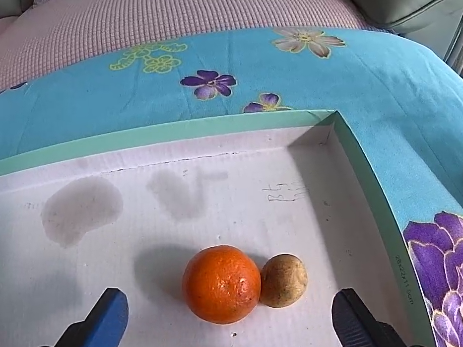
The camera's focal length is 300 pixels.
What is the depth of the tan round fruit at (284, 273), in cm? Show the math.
Actual size ≈ 2.6 cm
Endpoints: (283, 307), (285, 253)
Apparent size = √((285 - 283)² + (307 - 253)²) = 54 px
Depth = focal length · actual size / apparent size = 300 · 2.6 / 54 = 14.4 cm
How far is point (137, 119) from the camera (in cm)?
22.4
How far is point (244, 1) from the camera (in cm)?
35.1
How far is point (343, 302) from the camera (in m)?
0.098
